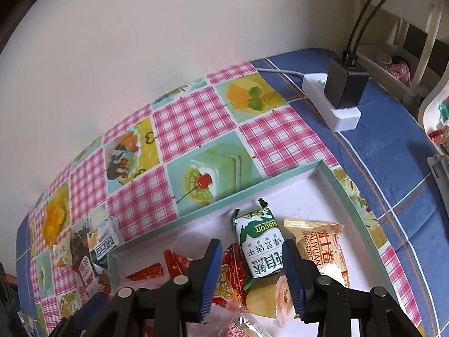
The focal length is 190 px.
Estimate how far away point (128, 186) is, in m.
0.27
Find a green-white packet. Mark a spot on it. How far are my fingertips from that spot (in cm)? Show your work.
Where the fingertips would meet: pixel (251, 246), depth ~ 12.9 cm
Green-white packet: pixel (259, 236), depth ~ 18.2 cm
Forward = object depth - fingertip depth = 18.2 - 12.9 = 5.3 cm
Right of the fingertips ~ 0.8 cm
Down from the fingertips ~ 0.5 cm
Distance = sqrt(forward**2 + right**2 + down**2) = sqrt(5.3**2 + 0.8**2 + 0.5**2) = 5.4 cm
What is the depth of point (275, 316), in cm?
13.8
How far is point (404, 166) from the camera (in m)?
0.22
